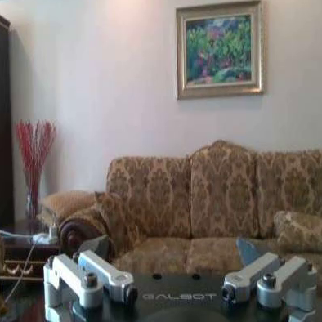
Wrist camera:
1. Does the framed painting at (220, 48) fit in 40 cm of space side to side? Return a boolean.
False
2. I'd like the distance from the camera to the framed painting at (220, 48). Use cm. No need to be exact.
244
